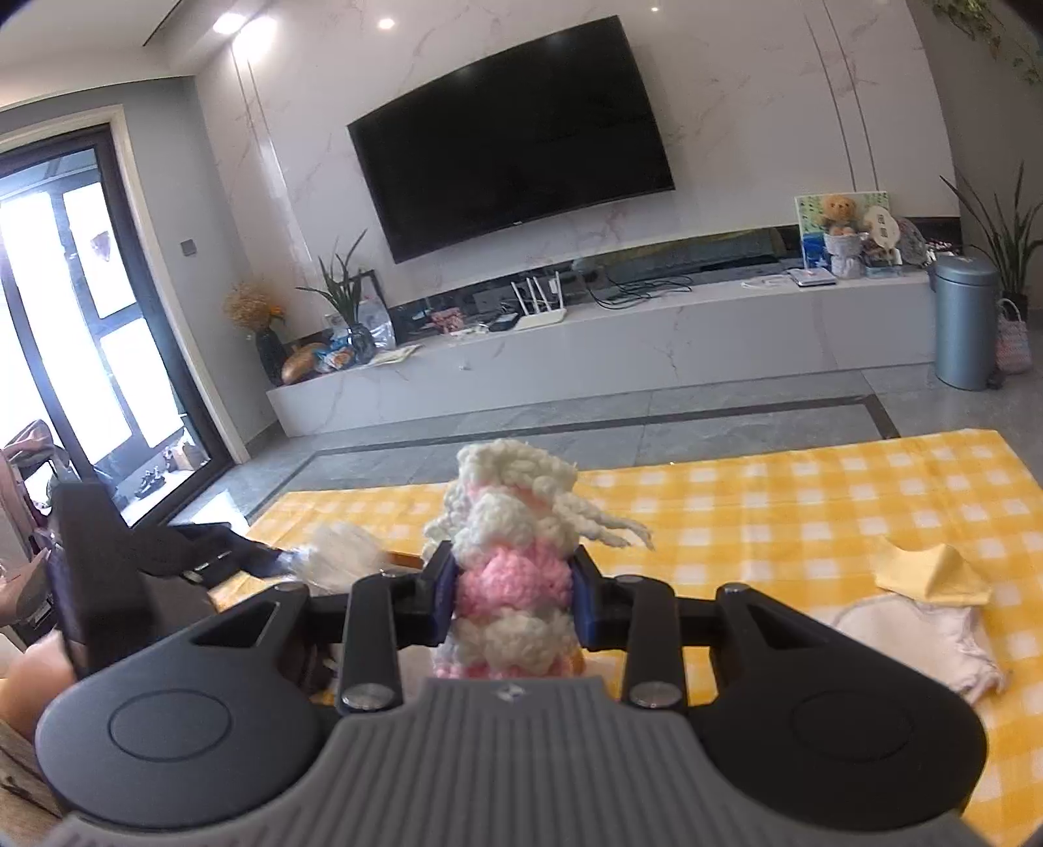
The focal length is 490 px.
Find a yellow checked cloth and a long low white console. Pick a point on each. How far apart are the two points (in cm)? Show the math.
Yellow checked cloth: at (791, 524), depth ≈ 40.7 cm
Long low white console: at (718, 330), depth ≈ 149.8 cm
Offset across the image ≈ 60.1 cm
Depth offset = 149.8 - 40.7 = 109.1 cm
Total distance = sqrt(offset across the image^2 + depth offset^2) = sqrt(60.1^2 + 109.1^2) = 124.6 cm
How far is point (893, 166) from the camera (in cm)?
113.5
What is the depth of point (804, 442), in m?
1.136
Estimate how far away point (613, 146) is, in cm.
142.7
